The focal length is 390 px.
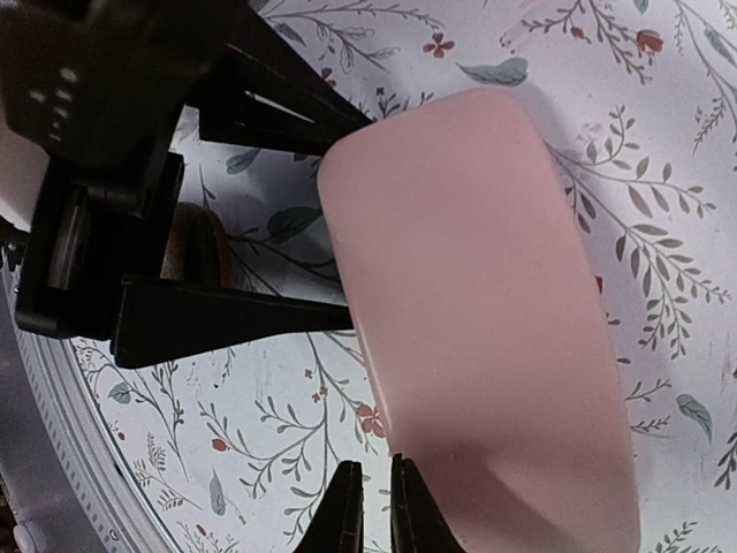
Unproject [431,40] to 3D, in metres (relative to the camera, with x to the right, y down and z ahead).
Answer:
(0.025, -0.097, 0.143)

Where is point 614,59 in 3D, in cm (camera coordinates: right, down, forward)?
(9.3, -8.2, 11.4)

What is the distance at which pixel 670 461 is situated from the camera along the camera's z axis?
101 mm

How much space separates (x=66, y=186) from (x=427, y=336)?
0.105m

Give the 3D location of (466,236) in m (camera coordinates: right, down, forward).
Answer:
(0.026, -0.010, 0.105)

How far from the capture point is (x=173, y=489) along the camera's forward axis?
19.5 centimetres

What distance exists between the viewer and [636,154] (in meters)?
0.112

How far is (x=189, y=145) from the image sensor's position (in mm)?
196

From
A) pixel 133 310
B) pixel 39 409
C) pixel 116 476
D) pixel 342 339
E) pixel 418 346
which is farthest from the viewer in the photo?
pixel 39 409

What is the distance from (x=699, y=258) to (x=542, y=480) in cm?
9.1

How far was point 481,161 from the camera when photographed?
107mm

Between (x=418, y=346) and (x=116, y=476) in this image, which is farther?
(x=116, y=476)

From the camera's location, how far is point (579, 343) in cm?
9.3

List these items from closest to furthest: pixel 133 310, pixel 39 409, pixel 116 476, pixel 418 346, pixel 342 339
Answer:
pixel 133 310 → pixel 418 346 → pixel 342 339 → pixel 116 476 → pixel 39 409

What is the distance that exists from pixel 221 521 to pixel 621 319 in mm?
218

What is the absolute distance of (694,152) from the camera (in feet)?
0.336

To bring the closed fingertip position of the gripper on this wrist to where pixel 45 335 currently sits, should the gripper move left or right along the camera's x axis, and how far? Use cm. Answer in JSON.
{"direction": "left", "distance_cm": 8.3}

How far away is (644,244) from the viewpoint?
111mm

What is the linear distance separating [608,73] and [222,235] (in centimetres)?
17.2

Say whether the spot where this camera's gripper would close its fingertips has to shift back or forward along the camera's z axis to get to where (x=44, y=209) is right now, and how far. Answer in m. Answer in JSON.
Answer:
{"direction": "back", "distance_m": 0.020}

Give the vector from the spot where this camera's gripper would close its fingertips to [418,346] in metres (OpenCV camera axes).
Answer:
(0.012, -0.033, 0.013)

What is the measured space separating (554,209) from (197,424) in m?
0.194

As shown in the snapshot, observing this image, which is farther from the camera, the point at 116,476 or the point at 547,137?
the point at 116,476

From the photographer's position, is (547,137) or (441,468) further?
(547,137)

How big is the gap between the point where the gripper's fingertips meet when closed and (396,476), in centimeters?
1.3

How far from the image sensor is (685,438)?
0.100 m

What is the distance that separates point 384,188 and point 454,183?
0.068 ft
